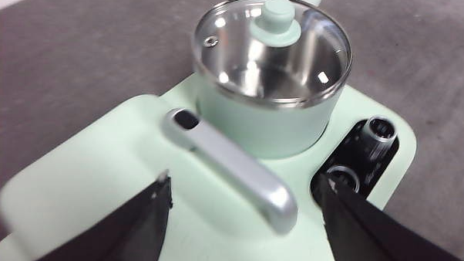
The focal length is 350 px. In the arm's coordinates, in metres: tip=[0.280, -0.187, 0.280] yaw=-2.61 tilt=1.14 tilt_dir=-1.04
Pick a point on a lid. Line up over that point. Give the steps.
Lid: pixel (292, 41)
Spot straight below the gripper: below the image
Gap right in the image ≈ 0.043 m
Gap up in the image ≈ 0.203 m
Image right, in the arm's axes = (cos(yaw), sin(yaw)) = (cos(-2.61), sin(-2.61)) = (-0.862, -0.507)
Image up, in the arm's axes = (-sin(yaw), cos(yaw)) = (0.507, -0.862)
Move = gap right × image right + gap up × image up = 0.043 × (-0.862, -0.507) + 0.203 × (0.507, -0.862) = (0.066, -0.197) m
Target = tip + move = (0.280, -0.187) + (0.066, -0.197) = (0.346, -0.384) m
Distance to move = √(0.066² + (-0.197)²) = 0.208 m
Lined up before moving (within 0.02 m)? 0.208 ≥ 0.02, so no
